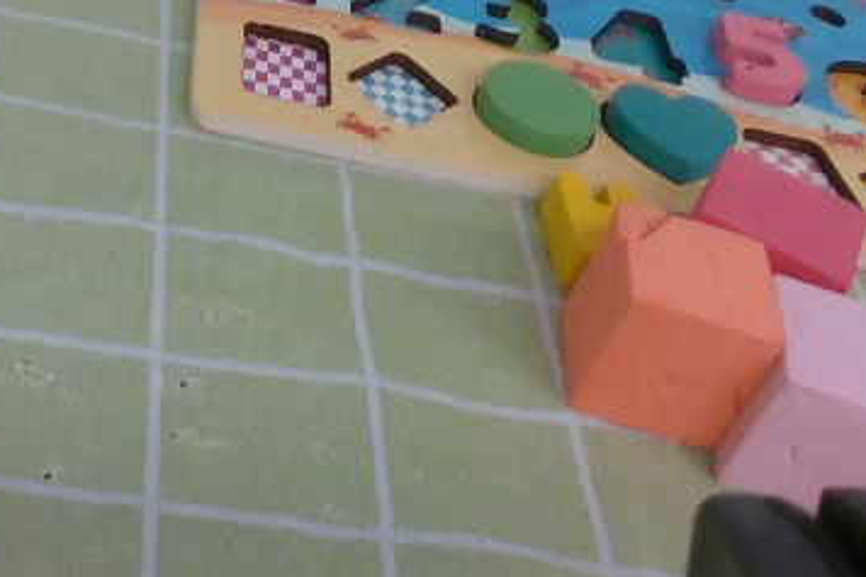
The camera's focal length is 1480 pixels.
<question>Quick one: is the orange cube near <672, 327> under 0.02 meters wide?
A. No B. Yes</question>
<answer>A.</answer>
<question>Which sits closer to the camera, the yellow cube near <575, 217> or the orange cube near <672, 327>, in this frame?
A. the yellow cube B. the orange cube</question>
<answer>B.</answer>
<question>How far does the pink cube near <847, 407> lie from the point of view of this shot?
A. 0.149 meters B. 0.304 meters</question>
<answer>B.</answer>
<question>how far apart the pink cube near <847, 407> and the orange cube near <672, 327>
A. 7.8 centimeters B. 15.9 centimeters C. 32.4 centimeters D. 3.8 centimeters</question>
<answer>D.</answer>
